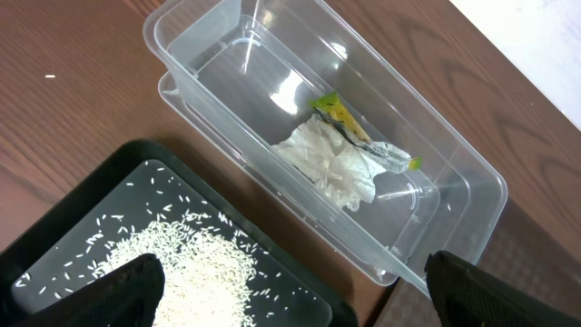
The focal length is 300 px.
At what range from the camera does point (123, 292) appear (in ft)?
0.245

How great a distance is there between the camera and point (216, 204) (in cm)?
29.5

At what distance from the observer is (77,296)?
65 mm

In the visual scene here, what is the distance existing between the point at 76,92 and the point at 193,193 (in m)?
0.150

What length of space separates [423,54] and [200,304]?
418 millimetres

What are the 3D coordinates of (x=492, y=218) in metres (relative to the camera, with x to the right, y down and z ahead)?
(0.179, 0.049, 0.261)

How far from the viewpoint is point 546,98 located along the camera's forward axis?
46.0 cm

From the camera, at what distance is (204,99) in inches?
8.84

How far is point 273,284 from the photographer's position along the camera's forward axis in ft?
0.969

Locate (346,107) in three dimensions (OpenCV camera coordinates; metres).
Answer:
(0.062, -0.065, 0.340)

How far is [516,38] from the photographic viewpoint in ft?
1.395

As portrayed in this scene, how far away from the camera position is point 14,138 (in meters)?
0.264

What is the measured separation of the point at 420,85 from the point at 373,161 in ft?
0.558

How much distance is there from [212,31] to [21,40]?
18.3 cm

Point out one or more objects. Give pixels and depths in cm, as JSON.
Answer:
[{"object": "crumpled white tissue", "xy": [331, 163], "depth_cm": 29.6}, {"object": "yellow-green wrapper", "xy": [343, 118], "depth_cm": 31.7}]

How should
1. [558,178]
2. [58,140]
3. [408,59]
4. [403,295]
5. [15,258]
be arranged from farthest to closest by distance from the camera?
[558,178], [408,59], [403,295], [58,140], [15,258]

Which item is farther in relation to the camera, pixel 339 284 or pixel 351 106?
pixel 351 106

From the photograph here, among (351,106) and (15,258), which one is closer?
(15,258)
